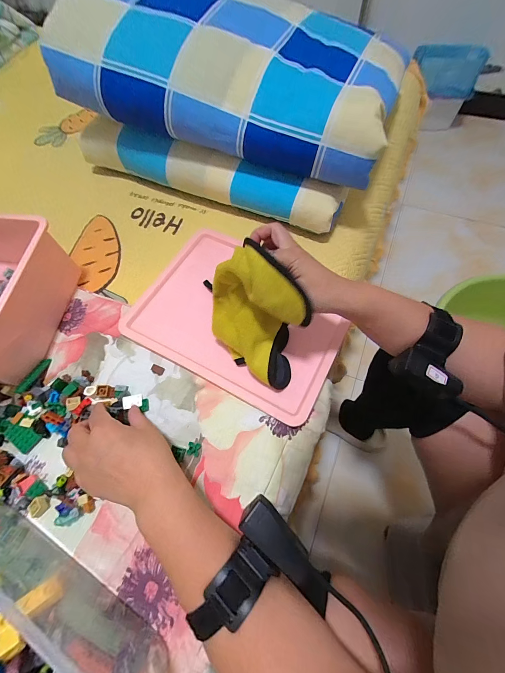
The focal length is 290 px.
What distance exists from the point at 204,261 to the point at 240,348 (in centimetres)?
19.7

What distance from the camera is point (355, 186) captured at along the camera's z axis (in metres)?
0.453

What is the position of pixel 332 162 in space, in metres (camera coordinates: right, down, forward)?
(0.115, -0.250, 0.414)

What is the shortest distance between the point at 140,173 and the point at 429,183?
1.243m

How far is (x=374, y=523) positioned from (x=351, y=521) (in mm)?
57

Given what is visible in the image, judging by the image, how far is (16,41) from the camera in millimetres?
844

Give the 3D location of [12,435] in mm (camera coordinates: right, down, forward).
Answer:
(-326, 135, 392)

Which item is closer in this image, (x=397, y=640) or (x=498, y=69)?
(x=397, y=640)

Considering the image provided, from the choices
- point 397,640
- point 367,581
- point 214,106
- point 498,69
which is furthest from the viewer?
point 498,69

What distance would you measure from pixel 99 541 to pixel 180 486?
0.145 m

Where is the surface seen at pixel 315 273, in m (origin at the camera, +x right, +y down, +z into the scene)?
(0.068, -0.068, 0.310)

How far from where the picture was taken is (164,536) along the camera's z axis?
254 mm

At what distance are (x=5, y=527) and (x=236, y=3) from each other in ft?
2.571

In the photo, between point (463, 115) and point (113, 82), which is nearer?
point (113, 82)

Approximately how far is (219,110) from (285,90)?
0.113 meters

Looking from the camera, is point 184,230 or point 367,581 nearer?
point 184,230

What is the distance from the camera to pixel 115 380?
0.411 metres

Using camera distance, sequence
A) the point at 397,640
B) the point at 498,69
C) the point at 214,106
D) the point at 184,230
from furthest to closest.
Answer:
1. the point at 498,69
2. the point at 184,230
3. the point at 214,106
4. the point at 397,640

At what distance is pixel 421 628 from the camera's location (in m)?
0.311

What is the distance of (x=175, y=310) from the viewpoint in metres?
0.463

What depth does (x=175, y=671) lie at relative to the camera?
0.272m

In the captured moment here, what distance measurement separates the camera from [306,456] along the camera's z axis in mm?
370

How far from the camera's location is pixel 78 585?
0.294 m
